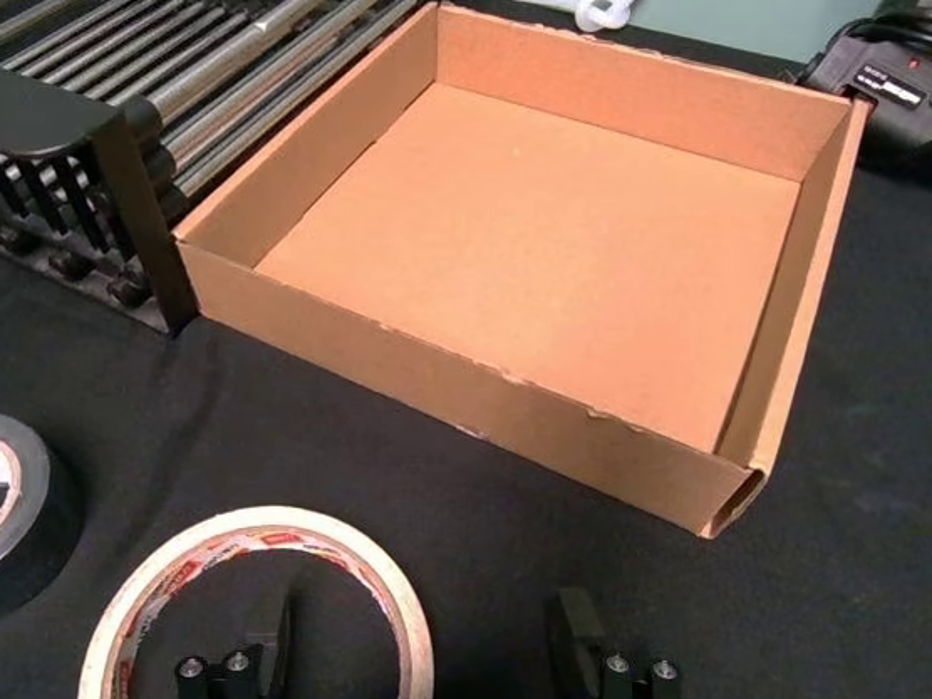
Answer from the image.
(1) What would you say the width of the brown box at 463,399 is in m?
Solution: Around 0.199 m.
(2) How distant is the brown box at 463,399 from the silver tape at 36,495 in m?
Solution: Around 0.128 m.
